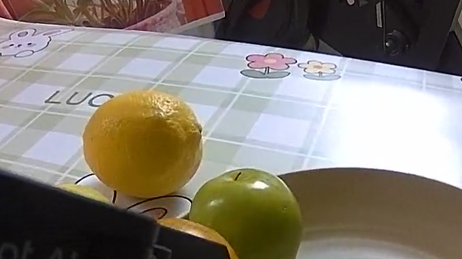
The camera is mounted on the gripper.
**Question:** If the yellow lemon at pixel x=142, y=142 is struck on the side facing away from the green fruit at pixel x=248, y=205, which way does it get knocked from the camera's view, right or left?
**Answer:** right

**Question:** Should the operator aim the camera further left or right to push the yellow lemon out of the frame sooner?
**Answer:** right

